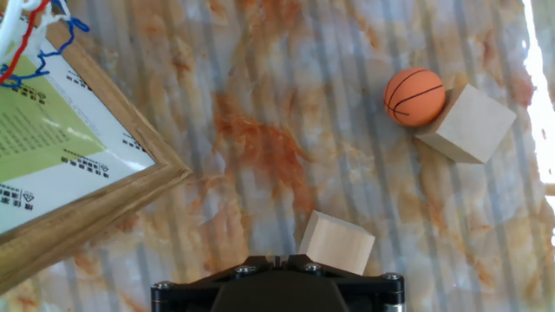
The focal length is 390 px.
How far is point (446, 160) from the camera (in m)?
0.445
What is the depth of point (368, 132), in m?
0.443
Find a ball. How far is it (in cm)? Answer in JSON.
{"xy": [414, 90], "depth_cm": 38.6}
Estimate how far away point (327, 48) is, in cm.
44.1
